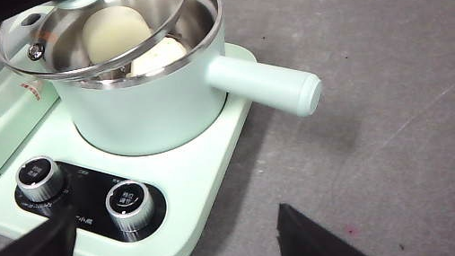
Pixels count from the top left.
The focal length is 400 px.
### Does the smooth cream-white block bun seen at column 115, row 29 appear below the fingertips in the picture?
No.

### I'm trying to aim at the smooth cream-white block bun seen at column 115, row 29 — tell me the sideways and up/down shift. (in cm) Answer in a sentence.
Go 5.4 centimetres left and 1.8 centimetres up.

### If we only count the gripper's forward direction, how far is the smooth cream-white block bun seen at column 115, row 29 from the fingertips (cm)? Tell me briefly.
26.3 centimetres or so.

